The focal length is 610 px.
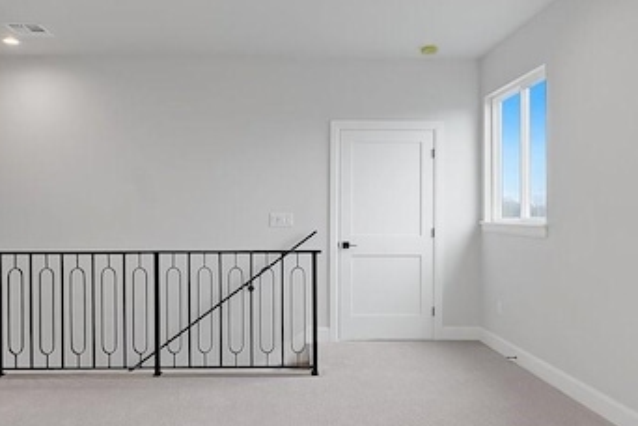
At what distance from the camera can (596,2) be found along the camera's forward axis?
12.2 feet

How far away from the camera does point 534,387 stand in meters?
4.25

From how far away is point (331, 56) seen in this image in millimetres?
5636

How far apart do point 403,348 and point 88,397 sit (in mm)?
2693

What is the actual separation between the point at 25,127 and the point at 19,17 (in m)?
1.35

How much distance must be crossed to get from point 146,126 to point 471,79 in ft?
10.0

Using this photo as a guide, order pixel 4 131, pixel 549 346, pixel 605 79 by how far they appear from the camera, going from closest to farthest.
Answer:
pixel 605 79
pixel 549 346
pixel 4 131

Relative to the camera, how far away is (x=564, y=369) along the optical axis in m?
4.15

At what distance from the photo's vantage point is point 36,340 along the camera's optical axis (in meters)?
5.52

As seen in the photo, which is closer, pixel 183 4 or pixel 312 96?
pixel 183 4

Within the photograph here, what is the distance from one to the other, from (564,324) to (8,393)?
3768 mm

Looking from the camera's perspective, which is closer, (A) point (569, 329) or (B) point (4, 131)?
(A) point (569, 329)

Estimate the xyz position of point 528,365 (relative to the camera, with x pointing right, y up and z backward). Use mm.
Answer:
(1583, -1153, -4715)

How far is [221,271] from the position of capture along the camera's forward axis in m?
5.61

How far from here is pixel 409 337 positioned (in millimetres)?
5776

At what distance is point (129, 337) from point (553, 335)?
144 inches

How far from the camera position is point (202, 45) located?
523 cm

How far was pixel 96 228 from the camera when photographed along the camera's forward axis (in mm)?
5538

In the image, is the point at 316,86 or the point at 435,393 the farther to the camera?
the point at 316,86

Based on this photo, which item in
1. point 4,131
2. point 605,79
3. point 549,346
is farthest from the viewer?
point 4,131

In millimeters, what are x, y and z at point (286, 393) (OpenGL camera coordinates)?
(-225, -1212, -4121)

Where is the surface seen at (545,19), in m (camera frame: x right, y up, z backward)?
(1.60, 1.36, -4.41)

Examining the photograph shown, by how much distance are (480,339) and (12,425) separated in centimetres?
401
